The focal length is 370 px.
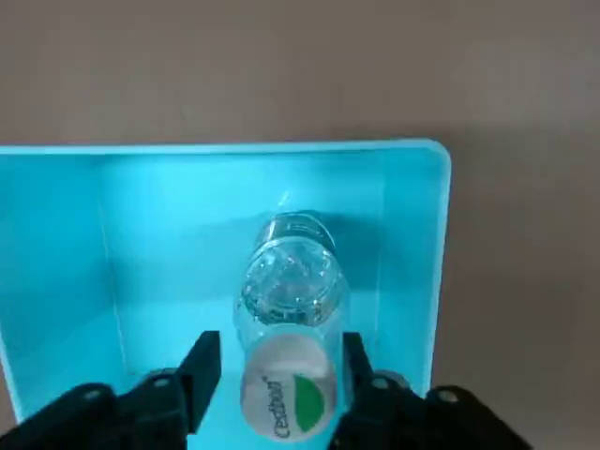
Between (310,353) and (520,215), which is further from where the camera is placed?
(520,215)

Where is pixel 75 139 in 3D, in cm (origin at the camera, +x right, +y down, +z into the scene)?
(-16.6, -6.7, 26.5)

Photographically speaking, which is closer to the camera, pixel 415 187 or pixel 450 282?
pixel 415 187

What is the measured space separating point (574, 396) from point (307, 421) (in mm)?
329

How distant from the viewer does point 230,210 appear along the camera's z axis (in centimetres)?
27.7

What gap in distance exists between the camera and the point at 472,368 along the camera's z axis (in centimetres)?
31.4

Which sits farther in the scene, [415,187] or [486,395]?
[486,395]

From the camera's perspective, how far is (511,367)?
31.4 cm

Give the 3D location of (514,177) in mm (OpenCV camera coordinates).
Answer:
(159, -39, 271)

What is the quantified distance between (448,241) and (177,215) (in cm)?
21.1

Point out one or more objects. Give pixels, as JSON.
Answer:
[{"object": "water bottle", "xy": [287, 319]}]

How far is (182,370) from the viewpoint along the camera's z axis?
0.116 m

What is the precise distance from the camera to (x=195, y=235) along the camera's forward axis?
0.927ft

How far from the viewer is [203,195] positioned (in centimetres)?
27.4

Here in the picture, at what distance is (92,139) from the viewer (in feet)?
0.868

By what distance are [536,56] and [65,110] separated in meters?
0.334

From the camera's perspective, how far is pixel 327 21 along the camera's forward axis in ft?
0.799

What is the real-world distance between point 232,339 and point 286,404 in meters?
0.204
